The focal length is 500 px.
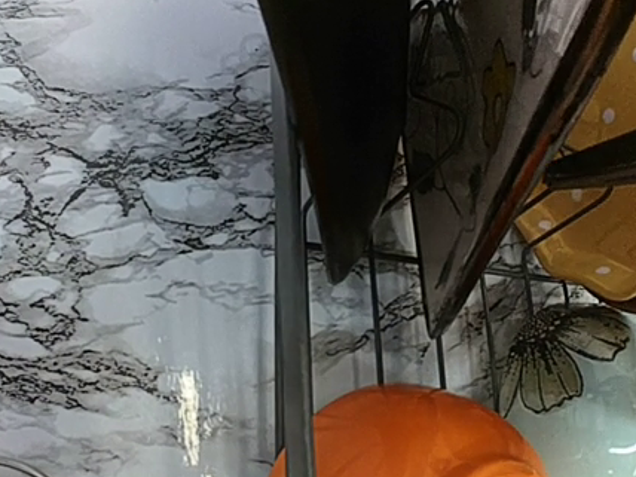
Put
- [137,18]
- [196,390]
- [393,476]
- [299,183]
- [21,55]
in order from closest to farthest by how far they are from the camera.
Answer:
[299,183] < [393,476] < [196,390] < [21,55] < [137,18]

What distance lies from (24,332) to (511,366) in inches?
8.17

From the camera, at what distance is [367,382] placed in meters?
0.20

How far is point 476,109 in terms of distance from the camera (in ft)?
0.34

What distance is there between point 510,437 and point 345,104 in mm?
116

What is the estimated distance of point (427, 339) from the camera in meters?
0.22

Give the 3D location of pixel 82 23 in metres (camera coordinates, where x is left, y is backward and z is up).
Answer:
(0.116, -0.219, 0.111)

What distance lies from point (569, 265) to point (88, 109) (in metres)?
0.22

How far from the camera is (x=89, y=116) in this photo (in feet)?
0.67

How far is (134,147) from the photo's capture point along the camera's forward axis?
0.20 m

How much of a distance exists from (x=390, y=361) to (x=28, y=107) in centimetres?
19.7

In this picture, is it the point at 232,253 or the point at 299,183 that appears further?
the point at 232,253

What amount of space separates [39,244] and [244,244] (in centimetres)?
8.4

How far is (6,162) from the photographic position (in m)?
0.18

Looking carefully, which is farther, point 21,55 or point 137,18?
point 137,18

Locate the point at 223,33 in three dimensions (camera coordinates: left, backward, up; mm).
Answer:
(48, -246, 108)

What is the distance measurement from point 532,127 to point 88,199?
172 mm

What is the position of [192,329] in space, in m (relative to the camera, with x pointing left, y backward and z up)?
(0.048, -0.187, -0.034)

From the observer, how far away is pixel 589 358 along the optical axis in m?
0.18

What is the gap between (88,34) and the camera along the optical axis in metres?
0.22

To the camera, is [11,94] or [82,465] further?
[11,94]

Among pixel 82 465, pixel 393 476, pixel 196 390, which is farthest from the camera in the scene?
pixel 196 390

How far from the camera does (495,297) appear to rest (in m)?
0.25
